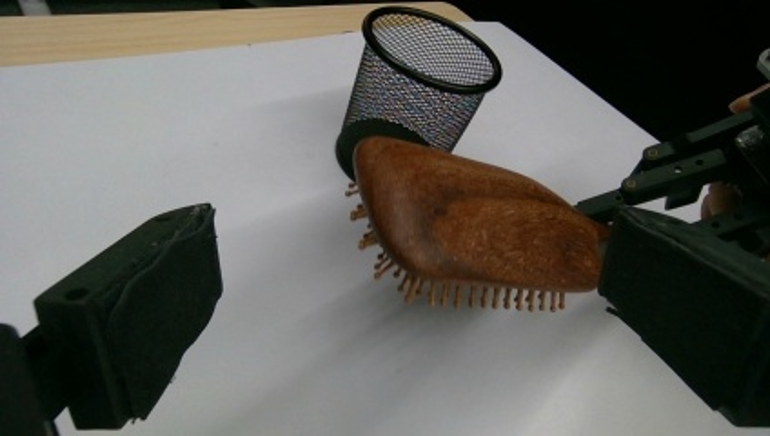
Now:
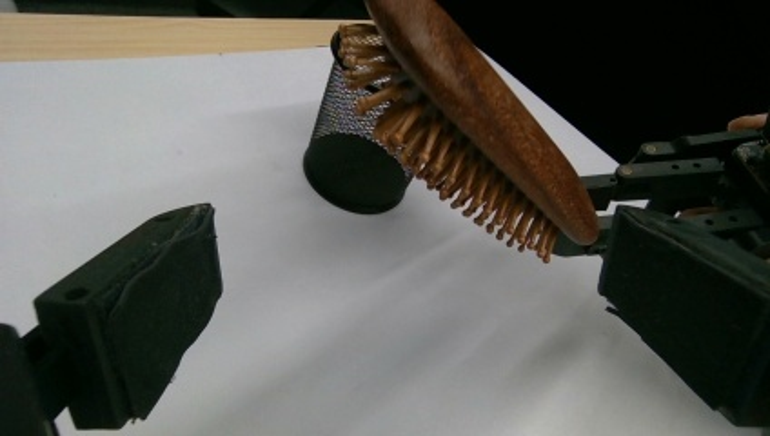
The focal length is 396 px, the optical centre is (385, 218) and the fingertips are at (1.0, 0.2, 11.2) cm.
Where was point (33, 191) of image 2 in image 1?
[85, 186]
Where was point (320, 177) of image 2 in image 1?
[352, 163]
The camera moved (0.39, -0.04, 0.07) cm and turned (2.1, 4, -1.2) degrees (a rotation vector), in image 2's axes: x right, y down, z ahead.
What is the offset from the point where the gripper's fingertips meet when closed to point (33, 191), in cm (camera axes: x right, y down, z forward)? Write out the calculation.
Match in image 1: (85, 186)
Lens distortion: small
Without the rotation = (85, 186) rotated by (-2.1, -4, 1.2) degrees = (41, 192)
Shift in x = 41 - 33 = 8 px, too small to triangulate
Estimated depth ~ 21.1 cm
Right of the camera ~ -19.0 cm
Down from the camera ~ -1.4 cm
From the fingertips = (right, down, depth) - fingertips = (-19.0, -1.4, 21.1) - (1.0, 0.2, 11.2) = (-20.0, -1.6, 9.9) cm
Between the fingers? no
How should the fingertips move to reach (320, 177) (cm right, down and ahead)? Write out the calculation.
Match in image 1: (352, 163)
Lens distortion: small
Without the rotation = (352, 163) rotated by (-2.1, -4, 1.2) degrees = (325, 176)
Shift in x = 325 - 320 = 5 px, too small to triangulate
Estimated depth ~ 27.9 cm
Right of the camera = (x - centre x) * depth / focal length = (320 - 385) * 27.9 / 396 = -4.6 cm
Down from the camera = (y - centre y) * depth / focal length = (177 - 218) * 27.9 / 396 = -2.9 cm
From the fingertips = (right, down, depth) - fingertips = (-4.6, -2.9, 27.9) - (1.0, 0.2, 11.2) = (-5.6, -3.1, 16.7) cm
Between the fingers? no
